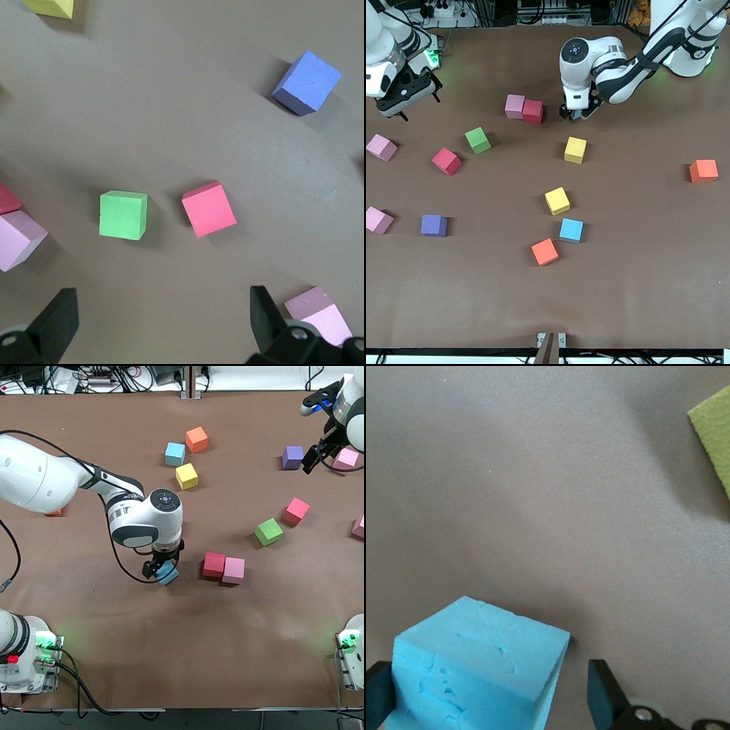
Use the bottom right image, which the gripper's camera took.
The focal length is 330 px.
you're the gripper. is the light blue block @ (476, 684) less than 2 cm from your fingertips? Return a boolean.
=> false
